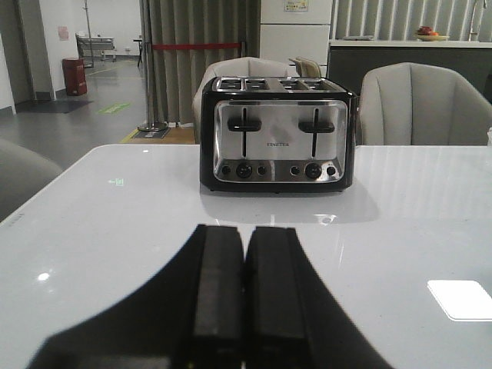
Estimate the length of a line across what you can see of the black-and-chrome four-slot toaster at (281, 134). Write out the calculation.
Real span ≈ 25.0 cm
Opposite edges: (201, 132), (354, 136)
Apparent span = sqrt((354 - 201)^2 + (136 - 132)^2) = 153 px
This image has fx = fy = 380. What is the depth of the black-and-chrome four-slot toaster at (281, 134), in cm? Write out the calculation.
Distance from the camera = focal length * real span / apparent span = 380 * 25.0 / 153 = 62.1 cm
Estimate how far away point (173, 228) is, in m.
0.534
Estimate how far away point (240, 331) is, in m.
0.074
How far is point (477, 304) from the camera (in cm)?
39.4
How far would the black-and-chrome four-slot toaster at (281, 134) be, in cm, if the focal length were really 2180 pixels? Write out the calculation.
Distance from the camera = focal length * real span / apparent span = 2180 * 25.0 / 153 = 356.2 cm
